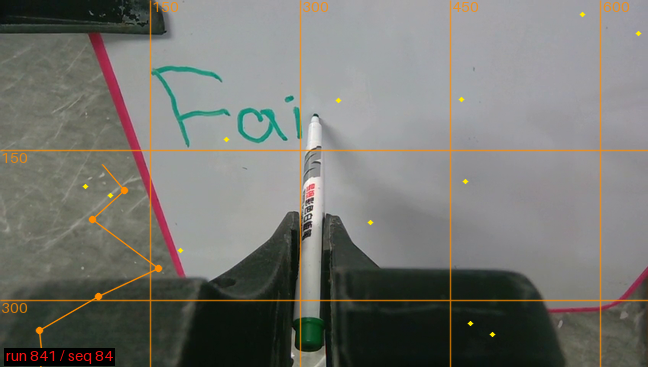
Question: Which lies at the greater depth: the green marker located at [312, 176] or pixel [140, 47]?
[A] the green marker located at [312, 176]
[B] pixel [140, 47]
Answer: [B] pixel [140, 47]

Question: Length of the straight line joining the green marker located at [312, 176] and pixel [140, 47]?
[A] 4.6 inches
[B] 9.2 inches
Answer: [A] 4.6 inches

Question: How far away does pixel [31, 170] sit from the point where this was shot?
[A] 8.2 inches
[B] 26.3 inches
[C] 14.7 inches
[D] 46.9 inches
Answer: [C] 14.7 inches

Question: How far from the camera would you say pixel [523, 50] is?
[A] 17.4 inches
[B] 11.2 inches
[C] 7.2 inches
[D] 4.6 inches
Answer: [C] 7.2 inches

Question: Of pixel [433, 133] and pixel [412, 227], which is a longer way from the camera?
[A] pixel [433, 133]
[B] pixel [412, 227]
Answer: [B] pixel [412, 227]

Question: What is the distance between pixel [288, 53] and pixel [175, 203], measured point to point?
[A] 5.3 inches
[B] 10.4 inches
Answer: [A] 5.3 inches

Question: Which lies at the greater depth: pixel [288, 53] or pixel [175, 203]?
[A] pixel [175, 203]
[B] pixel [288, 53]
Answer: [A] pixel [175, 203]

